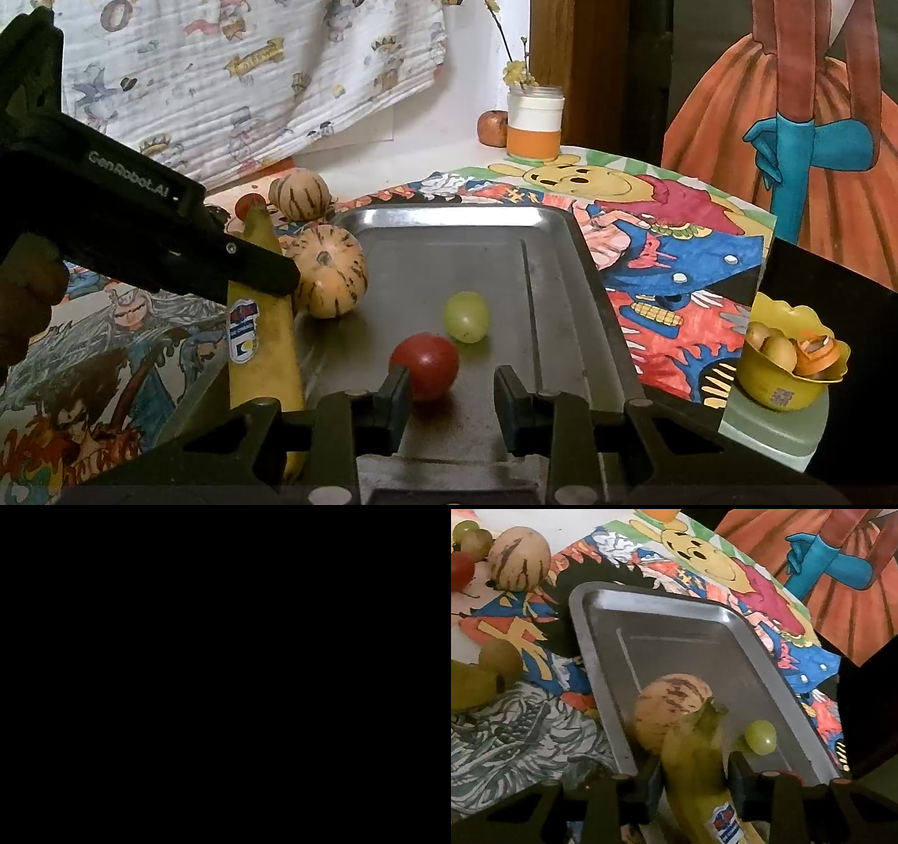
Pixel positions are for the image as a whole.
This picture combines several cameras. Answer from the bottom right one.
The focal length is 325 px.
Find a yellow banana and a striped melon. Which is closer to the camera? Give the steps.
Yellow banana: pixel (699, 774), depth ≈ 12.4 cm
Striped melon: pixel (670, 709), depth ≈ 17.2 cm
Comparison: 12.4 < 17.2
Closer: yellow banana
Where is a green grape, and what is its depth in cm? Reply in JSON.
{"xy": [760, 737], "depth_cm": 24.4}
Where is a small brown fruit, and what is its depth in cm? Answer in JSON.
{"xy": [500, 657], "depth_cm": 15.3}
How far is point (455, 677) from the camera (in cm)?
12.6
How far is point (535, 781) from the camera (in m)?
0.146
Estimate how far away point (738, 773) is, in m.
0.116
